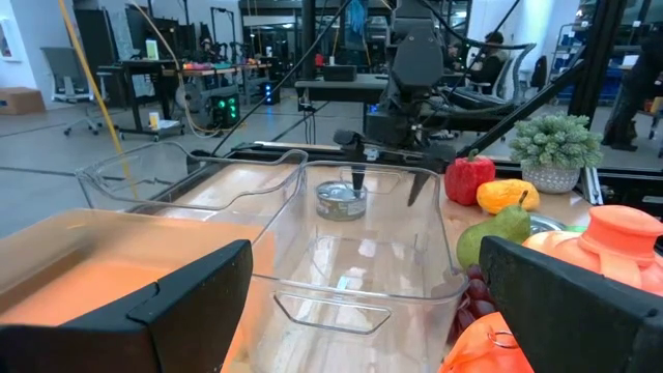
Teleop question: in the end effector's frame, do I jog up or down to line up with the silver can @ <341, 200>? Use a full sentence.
In the end effector's frame, the vertical direction toward the silver can @ <341, 200> is down.
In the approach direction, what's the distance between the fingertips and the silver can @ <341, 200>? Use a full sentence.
The forward distance from the fingertips along the approach axis to the silver can @ <341, 200> is 13.9in.
